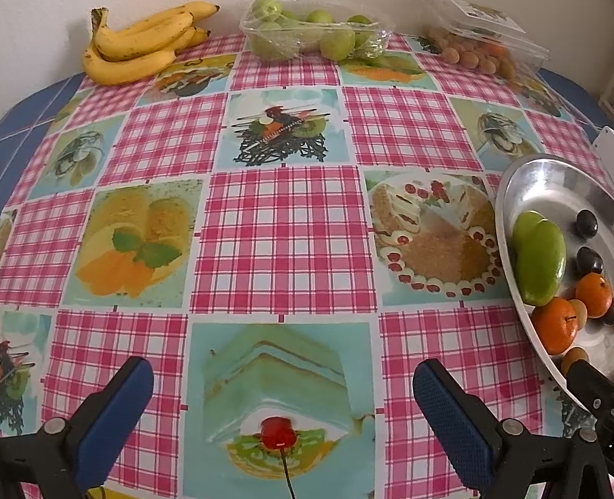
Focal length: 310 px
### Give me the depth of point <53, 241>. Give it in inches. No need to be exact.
Close to 9in.

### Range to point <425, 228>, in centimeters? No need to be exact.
Maybe 22cm.

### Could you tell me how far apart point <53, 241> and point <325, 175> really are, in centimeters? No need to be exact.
Approximately 26cm.

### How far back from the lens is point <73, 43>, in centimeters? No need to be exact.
The depth is 36cm.

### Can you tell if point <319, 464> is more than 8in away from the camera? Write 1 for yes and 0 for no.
0

